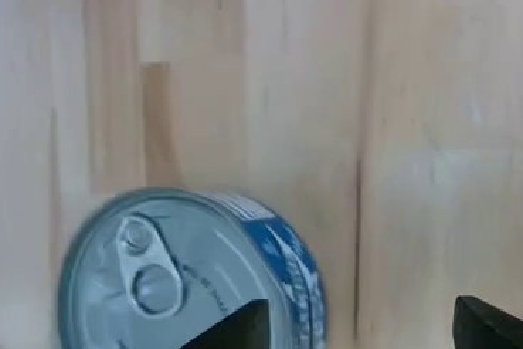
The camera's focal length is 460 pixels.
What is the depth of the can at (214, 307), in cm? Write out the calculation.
Actual span ≈ 8.7 cm
Edges: (60, 276), (324, 330)
Apparent span = sqrt((324 - 60)^2 + (330 - 276)^2) = 269 px
Distance from the camera = focal length * actual span / apparent span = 460 * 8.7 / 269 = 14.9 cm
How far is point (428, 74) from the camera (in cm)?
13.5
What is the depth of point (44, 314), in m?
0.201
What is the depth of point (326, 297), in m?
0.154
